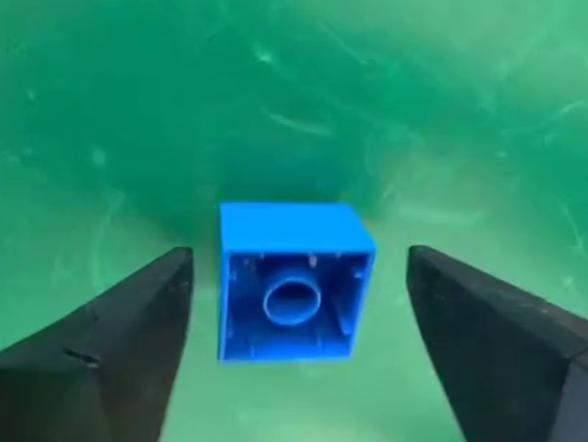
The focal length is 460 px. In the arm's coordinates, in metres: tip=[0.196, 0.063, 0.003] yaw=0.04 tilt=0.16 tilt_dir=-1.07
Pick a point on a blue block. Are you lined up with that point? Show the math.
Blue block: pixel (291, 282)
Going straight down, the gripper lands at: (313, 271)
Offset right in the image ≈ -0.006 m
Offset up in the image ≈ 0.004 m
Image right, in the arm's axes = (cos(yaw), sin(yaw)) = (cos(0.04), sin(0.04)) = (0.999, 0.040)
Image up, in the arm's axes = (-sin(yaw), cos(yaw)) = (-0.040, 0.999)
Move = offset right × image right + offset up × image up = -0.006 × (0.999, 0.040) + 0.004 × (-0.040, 0.999) = (-0.006, 0.004) m
Goal = tip + move = (0.196, 0.063) + (-0.006, 0.004) = (0.190, 0.067) m
Distance to move = √((-0.006)² + 0.004²) = 0.007 m
Lined up (within 0.02 m)? 0.007 < 0.02, so yes
